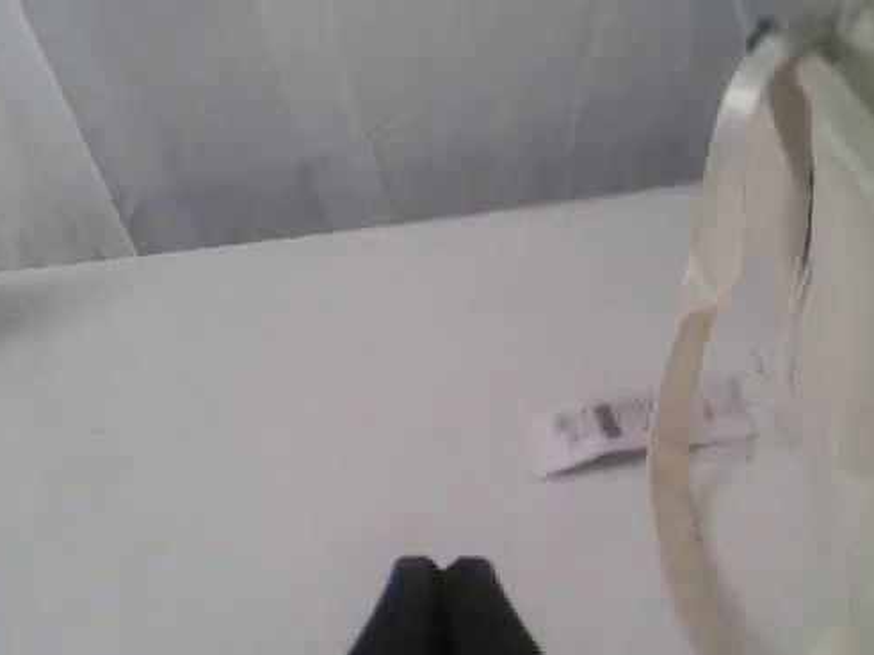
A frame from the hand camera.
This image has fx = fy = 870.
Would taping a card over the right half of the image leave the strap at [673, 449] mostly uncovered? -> No
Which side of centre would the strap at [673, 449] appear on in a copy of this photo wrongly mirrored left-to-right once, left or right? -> Left
